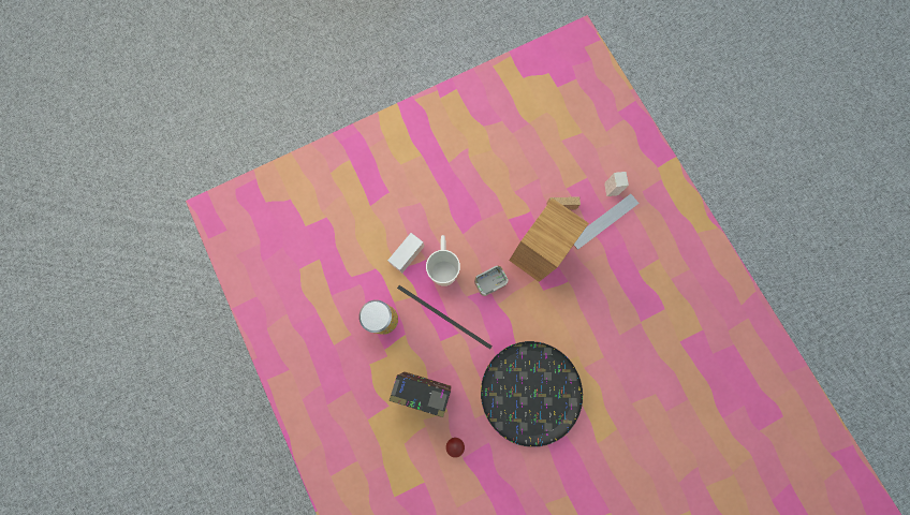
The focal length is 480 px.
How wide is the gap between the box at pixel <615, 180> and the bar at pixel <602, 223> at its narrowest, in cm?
1.5 centimetres
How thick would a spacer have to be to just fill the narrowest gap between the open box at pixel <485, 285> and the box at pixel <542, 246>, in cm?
3.0 centimetres
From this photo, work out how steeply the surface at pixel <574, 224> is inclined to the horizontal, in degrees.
0 degrees
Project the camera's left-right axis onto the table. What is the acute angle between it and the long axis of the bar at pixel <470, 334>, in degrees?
33 degrees
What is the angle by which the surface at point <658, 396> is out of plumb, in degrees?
90 degrees
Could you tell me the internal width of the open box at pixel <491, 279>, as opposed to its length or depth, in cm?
4.1 centimetres
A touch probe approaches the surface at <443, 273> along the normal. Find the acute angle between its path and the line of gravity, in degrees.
0 degrees
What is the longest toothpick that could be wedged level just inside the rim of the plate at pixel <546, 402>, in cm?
21.8 centimetres
